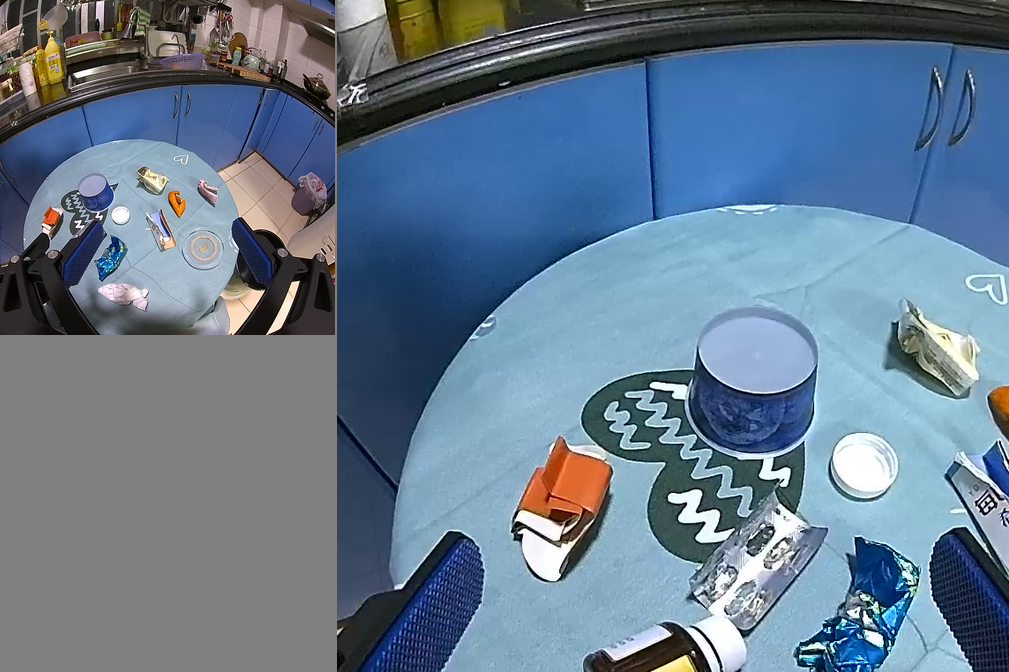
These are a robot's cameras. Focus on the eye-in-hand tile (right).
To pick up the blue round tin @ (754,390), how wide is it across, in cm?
My estimate is 7.0 cm.

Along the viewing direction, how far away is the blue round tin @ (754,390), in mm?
It's about 295 mm away.

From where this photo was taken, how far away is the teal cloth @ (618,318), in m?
It's about 0.406 m away.

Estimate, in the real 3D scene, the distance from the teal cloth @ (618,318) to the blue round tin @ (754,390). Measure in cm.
Straight line: 15.3 cm.

